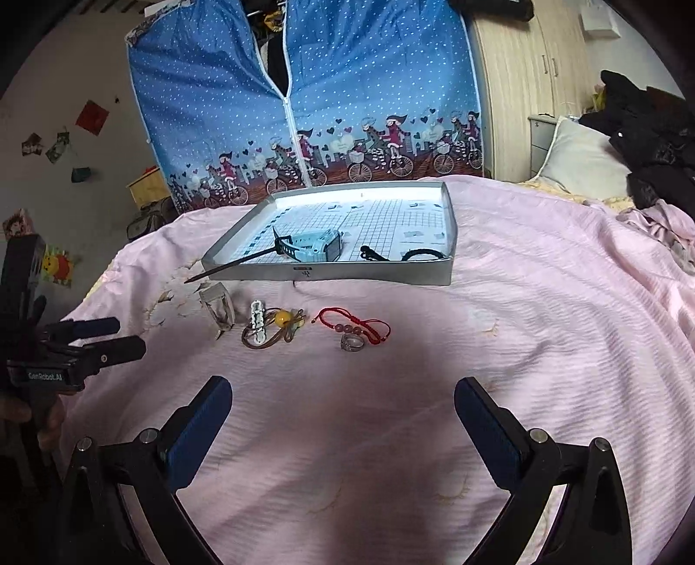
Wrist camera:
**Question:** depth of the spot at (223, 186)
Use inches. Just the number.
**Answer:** 42.2

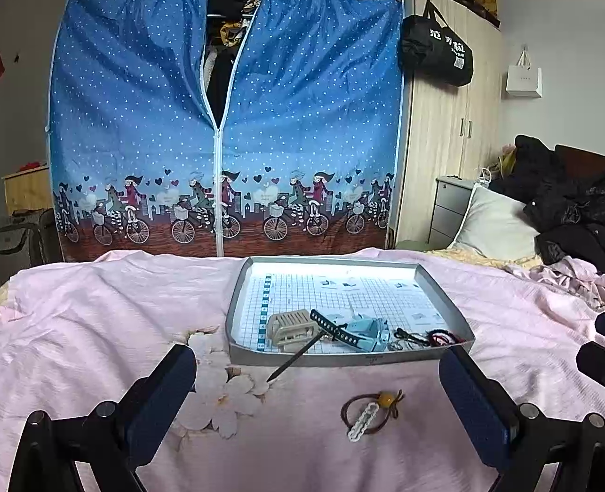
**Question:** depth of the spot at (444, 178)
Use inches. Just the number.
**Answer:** 51.2

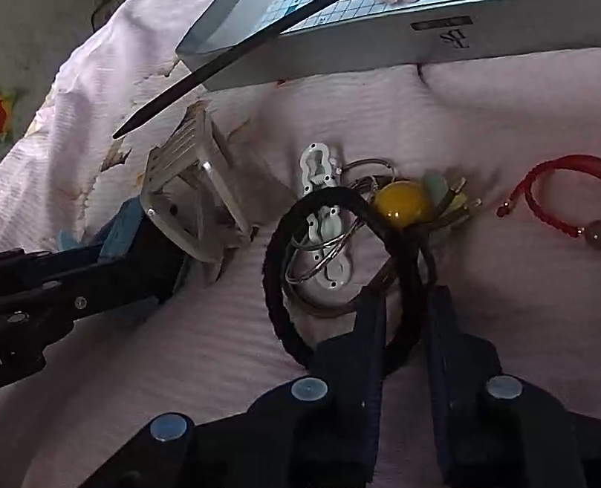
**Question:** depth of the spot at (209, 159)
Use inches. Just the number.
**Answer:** 5.8

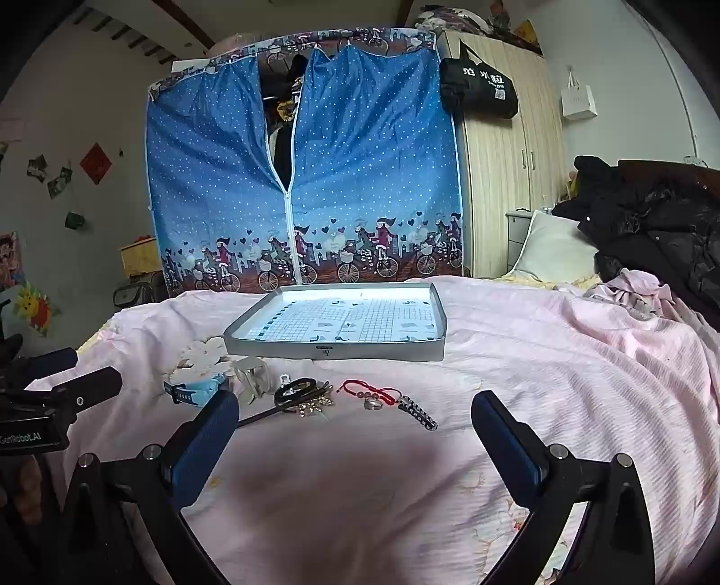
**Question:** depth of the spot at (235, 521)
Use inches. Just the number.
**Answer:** 5.8

